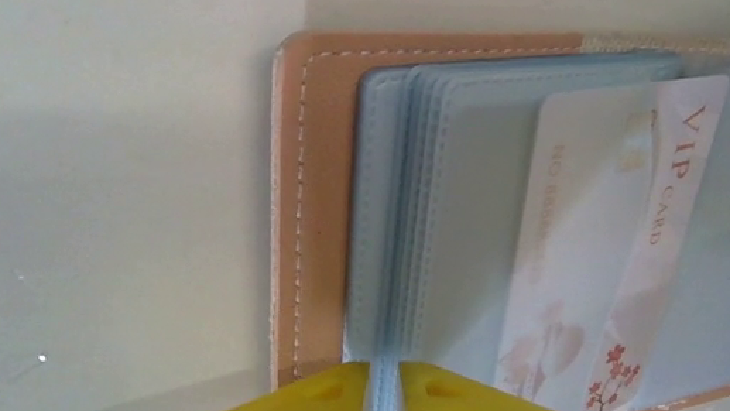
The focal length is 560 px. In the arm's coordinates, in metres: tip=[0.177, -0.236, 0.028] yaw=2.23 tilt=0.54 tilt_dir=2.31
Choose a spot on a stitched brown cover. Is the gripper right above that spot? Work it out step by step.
Stitched brown cover: at (308, 199)
Where the gripper would land: (346, 344)
Offset right in the picture ≈ -0.009 m
Offset up in the picture ≈ 0.035 m
Picture right, in the arm's axes = (cos(yaw), sin(yaw)) = (cos(2.23), sin(2.23)) = (-0.612, 0.790)
Picture up, in the arm's axes = (-sin(yaw), cos(yaw)) = (-0.790, -0.612)
Move = offset right × picture right + offset up × picture up = -0.009 × (-0.612, 0.790) + 0.035 × (-0.790, -0.612) = (-0.022, -0.029) m
New position = tip + move = (0.177, -0.236) + (-0.022, -0.029) = (0.155, -0.265) m
Distance to move = √((-0.022)² + (-0.029)²) = 0.036 m
Lined up (within 0.02 m)? 0.036 ≥ 0.02, so no
